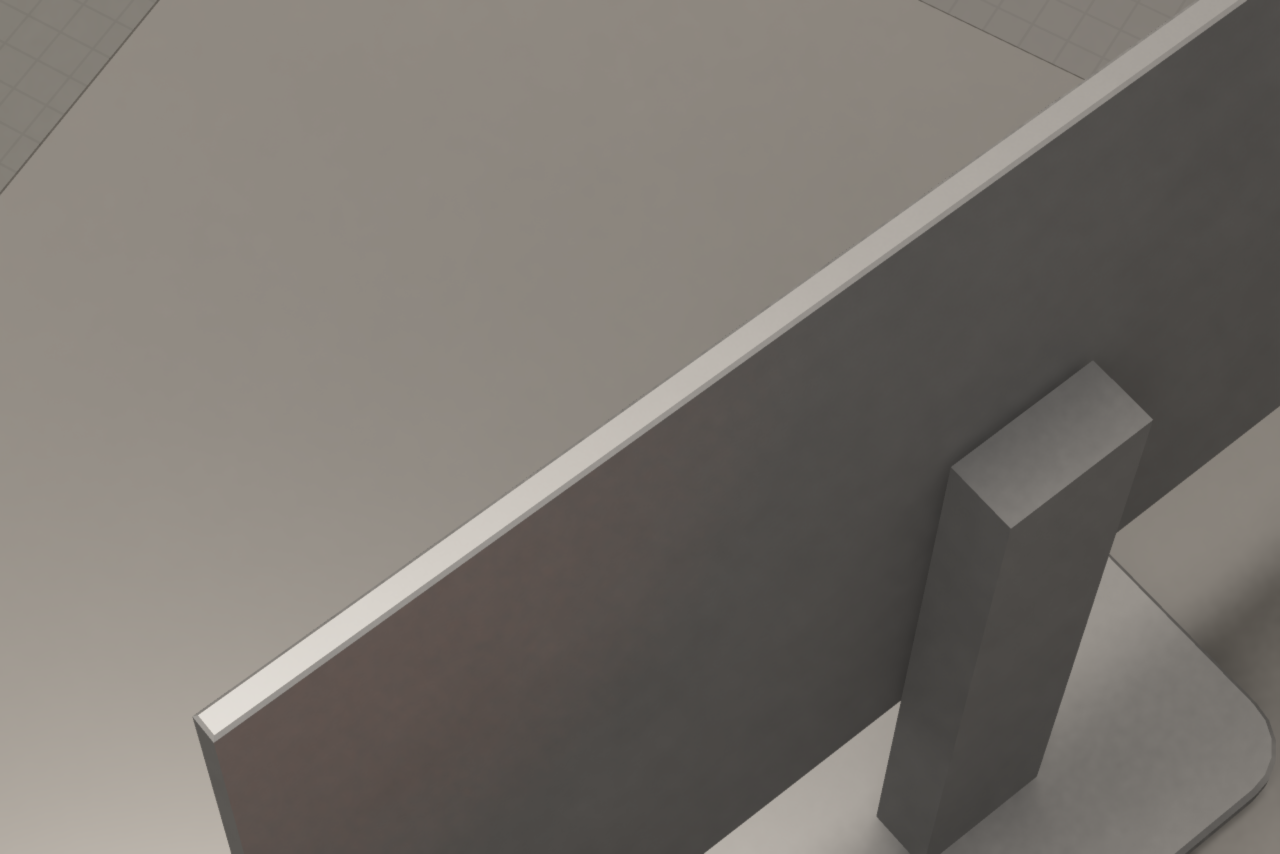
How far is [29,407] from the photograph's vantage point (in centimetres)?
122.1

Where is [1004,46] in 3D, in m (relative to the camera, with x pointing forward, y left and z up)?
(1.306, -0.150, 0.156)

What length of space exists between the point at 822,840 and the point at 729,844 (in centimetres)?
3.3

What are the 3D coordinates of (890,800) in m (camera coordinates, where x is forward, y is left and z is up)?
(1.112, -0.088, -0.131)

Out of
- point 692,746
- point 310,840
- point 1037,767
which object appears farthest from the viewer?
point 1037,767

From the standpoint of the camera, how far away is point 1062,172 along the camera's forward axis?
0.790 meters

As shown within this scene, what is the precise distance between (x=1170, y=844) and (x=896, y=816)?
100mm

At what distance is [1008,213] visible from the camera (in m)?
0.785

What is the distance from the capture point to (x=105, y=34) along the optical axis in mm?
2127

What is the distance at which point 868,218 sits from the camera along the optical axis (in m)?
1.266

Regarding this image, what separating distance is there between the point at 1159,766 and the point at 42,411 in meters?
0.442

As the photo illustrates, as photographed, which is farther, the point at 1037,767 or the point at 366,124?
the point at 366,124

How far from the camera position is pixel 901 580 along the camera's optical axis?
95.1cm

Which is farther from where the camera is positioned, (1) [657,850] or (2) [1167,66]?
(1) [657,850]

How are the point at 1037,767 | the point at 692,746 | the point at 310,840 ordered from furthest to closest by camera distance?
the point at 1037,767 > the point at 692,746 > the point at 310,840

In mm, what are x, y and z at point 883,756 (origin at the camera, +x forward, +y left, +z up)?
(1146, -88, -119)

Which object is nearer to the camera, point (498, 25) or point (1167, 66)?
point (1167, 66)

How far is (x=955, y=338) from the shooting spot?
82.6cm

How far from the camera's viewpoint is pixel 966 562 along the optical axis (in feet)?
3.049

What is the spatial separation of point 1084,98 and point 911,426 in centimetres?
11.8

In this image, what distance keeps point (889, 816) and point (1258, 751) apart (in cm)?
13.9

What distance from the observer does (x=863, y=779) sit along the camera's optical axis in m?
1.142

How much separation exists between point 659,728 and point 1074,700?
11.90 inches
